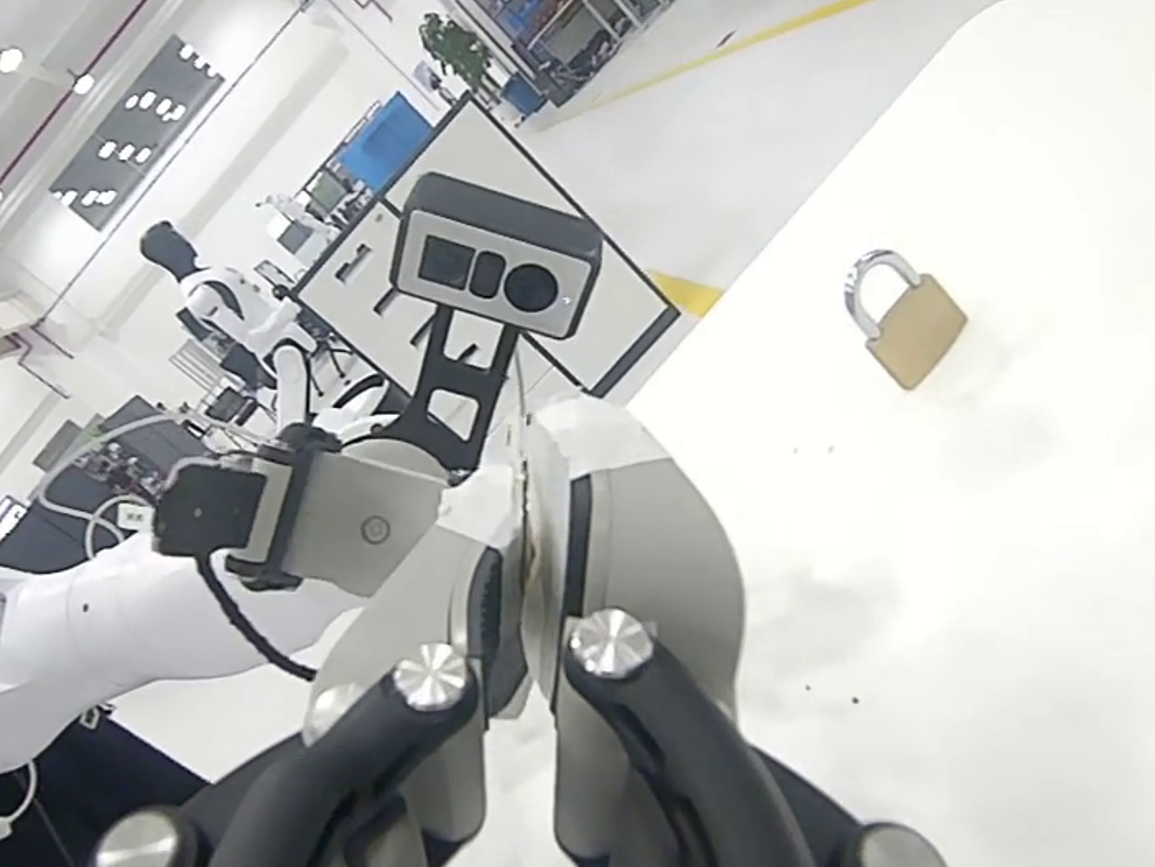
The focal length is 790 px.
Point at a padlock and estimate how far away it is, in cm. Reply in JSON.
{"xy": [923, 321], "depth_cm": 37.6}
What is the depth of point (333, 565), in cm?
25.3
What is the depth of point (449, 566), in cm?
9.6
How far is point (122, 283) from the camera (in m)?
5.95
